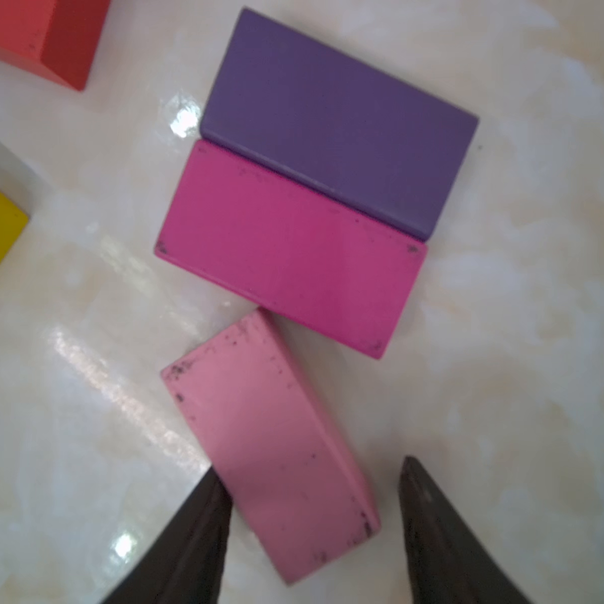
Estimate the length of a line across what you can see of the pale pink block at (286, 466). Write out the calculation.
Actual size ≈ 6.0 cm
Edge pixels: (208, 340), (341, 555)
Size in the image = √((341 − 208)² + (555 − 340)²) = 253 px
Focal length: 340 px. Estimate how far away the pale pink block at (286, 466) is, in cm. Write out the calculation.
Depth = focal length × actual size ÷ size in the image = 340 × 6.0 ÷ 253 = 8.1 cm
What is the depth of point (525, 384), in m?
0.096
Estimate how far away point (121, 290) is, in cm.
9.6
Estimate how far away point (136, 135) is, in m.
0.094
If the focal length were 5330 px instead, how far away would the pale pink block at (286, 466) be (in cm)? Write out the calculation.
Depth = focal length × actual size ÷ size in the image = 5330 × 6.0 ÷ 253 = 126.4 cm
